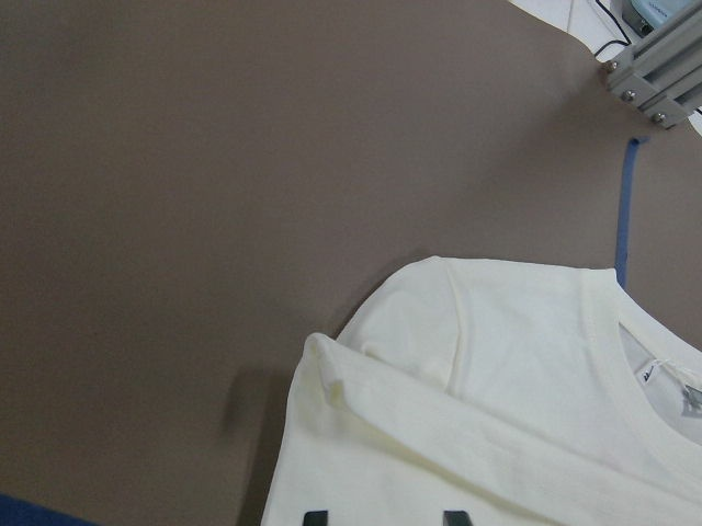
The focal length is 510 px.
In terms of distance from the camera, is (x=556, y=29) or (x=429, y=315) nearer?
(x=429, y=315)

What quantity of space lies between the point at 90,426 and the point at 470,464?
167mm

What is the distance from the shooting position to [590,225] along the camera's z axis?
0.34 meters

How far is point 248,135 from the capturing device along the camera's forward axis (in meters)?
0.26

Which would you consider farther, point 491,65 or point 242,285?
point 491,65

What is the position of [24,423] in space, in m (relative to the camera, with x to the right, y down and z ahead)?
(-0.117, 0.057, 0.182)

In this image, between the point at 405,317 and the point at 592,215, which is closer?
the point at 405,317

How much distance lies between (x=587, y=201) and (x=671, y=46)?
0.408ft

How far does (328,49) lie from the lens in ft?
0.98

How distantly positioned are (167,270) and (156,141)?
0.206ft

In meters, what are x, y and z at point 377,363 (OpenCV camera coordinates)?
(0.012, 0.046, 0.240)

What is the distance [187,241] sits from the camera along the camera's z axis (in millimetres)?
228

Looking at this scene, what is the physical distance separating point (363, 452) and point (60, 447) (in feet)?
0.39

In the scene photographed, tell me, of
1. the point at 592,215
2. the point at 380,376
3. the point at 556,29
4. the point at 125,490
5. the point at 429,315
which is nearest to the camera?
the point at 125,490

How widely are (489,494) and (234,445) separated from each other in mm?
124

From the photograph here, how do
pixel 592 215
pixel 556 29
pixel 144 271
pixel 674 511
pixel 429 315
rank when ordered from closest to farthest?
1. pixel 144 271
2. pixel 429 315
3. pixel 674 511
4. pixel 592 215
5. pixel 556 29

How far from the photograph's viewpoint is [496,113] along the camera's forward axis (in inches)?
13.34

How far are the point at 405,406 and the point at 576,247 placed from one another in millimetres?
168

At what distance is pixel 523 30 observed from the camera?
38.1 centimetres

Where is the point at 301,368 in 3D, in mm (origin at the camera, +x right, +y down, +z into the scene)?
(-22, 46, 227)

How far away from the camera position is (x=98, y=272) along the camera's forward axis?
20.8 cm

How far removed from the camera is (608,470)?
0.908 feet

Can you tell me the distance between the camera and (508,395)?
0.27 metres
